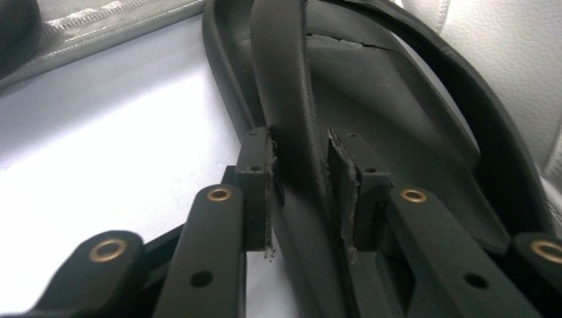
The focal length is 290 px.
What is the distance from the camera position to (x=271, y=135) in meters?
0.10

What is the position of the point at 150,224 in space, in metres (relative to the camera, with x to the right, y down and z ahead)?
(-0.057, 0.028, 0.125)

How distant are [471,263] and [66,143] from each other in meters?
0.16

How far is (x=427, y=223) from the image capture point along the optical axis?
2.49 inches

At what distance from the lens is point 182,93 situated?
161mm

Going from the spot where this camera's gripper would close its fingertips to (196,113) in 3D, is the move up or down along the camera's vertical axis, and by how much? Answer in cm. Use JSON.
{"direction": "up", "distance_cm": 2.7}

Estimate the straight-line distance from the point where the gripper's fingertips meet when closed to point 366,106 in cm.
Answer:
5.8

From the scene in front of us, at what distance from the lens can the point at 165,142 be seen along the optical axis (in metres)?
0.14

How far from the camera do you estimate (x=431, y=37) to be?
0.13 metres

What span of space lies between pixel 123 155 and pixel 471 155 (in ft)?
0.53

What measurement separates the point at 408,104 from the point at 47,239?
17.4 centimetres

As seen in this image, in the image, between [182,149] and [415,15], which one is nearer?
[182,149]

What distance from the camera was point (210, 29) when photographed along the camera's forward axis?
16.2 centimetres

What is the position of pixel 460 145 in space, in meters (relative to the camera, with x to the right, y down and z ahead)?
(0.084, -0.007, 0.133)

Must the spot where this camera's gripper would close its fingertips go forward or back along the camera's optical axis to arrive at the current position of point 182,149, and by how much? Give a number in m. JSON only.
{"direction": "forward", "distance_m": 0.033}

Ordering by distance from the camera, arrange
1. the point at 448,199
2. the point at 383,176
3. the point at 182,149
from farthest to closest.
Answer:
1. the point at 182,149
2. the point at 448,199
3. the point at 383,176

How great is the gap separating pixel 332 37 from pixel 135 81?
0.378 feet

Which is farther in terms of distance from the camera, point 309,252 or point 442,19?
point 442,19

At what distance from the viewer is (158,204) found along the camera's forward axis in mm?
129

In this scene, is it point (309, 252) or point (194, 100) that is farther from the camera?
point (194, 100)

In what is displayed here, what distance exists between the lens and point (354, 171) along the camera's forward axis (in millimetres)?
80

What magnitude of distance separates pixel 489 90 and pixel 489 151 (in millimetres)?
27

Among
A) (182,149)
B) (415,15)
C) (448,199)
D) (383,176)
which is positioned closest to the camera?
(383,176)

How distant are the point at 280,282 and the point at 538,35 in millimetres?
146

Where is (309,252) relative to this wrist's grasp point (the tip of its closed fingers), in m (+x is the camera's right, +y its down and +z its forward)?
(-0.001, 0.027, -0.023)

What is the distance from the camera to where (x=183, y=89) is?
0.533 ft

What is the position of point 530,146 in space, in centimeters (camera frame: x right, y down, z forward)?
(10.3, -0.5, 11.7)
